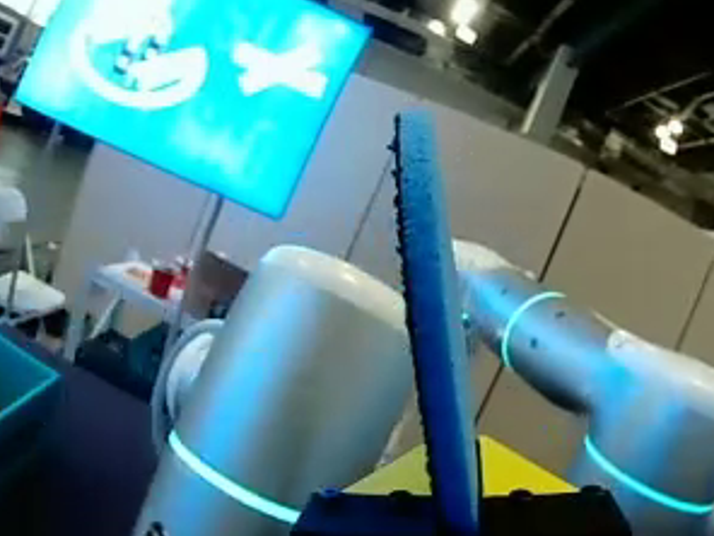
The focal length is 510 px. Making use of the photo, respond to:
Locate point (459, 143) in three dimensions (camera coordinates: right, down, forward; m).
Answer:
(0.433, -0.537, 2.122)

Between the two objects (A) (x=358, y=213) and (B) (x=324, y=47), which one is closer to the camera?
(B) (x=324, y=47)

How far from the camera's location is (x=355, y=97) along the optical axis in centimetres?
221.9

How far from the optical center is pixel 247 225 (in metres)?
2.325

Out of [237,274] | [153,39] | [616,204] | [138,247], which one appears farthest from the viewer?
[138,247]

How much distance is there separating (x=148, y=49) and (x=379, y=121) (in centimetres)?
112.3

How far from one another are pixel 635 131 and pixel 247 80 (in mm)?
6941

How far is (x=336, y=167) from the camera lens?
88.51 inches

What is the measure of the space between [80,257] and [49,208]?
2311mm

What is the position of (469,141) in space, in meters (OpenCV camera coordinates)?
(0.474, -0.547, 2.113)

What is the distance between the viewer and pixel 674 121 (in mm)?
6049

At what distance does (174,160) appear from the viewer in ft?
4.791

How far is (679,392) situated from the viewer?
0.290m

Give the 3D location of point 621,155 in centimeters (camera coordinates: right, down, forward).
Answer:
(388.5, -168.0, 672.5)

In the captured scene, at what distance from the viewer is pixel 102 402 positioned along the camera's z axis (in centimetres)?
93.5

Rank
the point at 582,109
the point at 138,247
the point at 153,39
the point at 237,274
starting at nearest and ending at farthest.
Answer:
1. the point at 153,39
2. the point at 237,274
3. the point at 138,247
4. the point at 582,109

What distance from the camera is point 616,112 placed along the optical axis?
21.525 feet

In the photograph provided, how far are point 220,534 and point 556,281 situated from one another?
6.911ft

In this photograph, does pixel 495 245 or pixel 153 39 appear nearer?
pixel 153 39

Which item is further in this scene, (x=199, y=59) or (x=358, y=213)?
(x=358, y=213)

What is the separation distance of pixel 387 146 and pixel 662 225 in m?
1.307

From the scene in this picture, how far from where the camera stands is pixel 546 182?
2055 millimetres

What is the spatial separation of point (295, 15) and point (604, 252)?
5.241 feet
